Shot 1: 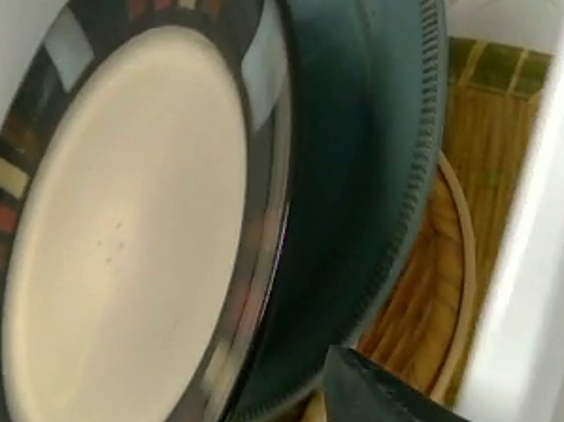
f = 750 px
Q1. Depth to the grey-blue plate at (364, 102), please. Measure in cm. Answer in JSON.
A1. {"value_cm": 22.1}

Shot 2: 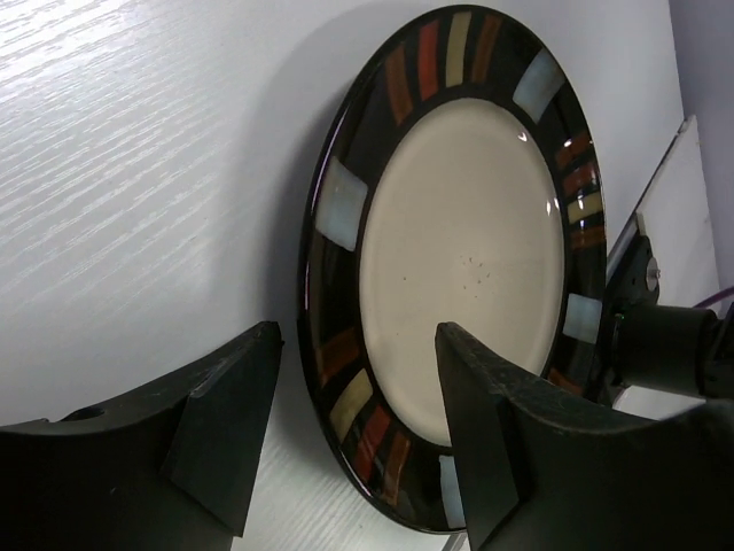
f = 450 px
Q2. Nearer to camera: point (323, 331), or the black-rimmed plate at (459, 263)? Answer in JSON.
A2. {"value": "point (323, 331)"}

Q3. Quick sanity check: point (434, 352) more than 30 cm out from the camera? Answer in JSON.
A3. {"value": false}

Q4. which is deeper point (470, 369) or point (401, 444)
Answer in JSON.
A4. {"value": "point (401, 444)"}

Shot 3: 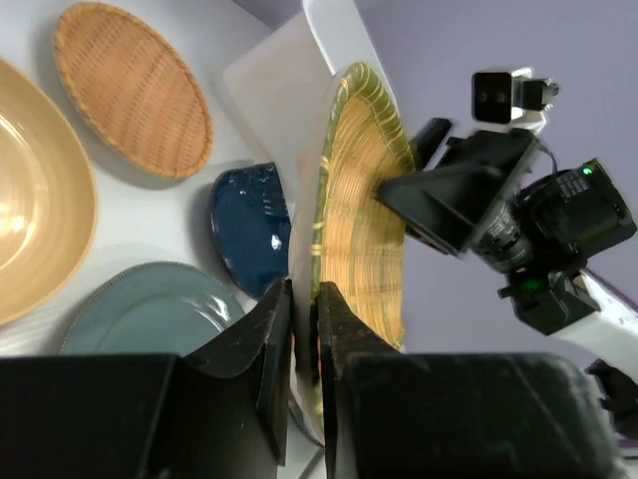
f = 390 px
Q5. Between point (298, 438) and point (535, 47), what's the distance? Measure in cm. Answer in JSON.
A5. {"value_cm": 79.8}

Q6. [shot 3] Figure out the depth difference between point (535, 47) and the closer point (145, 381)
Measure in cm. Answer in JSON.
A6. {"value_cm": 70.4}

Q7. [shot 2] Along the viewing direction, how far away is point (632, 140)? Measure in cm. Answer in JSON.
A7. {"value_cm": 36.4}

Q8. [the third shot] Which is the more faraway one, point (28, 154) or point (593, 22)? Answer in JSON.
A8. {"value": "point (593, 22)"}

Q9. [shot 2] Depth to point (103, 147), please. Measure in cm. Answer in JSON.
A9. {"value_cm": 11.6}

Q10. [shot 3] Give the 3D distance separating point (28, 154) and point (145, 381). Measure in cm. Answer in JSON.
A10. {"value_cm": 33.2}

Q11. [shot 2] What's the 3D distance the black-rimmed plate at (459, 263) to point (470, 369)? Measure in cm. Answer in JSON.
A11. {"value_cm": 11.2}

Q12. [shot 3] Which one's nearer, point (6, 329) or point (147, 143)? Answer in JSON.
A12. {"value": "point (6, 329)"}

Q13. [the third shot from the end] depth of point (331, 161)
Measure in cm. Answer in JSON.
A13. {"value_cm": 22.4}

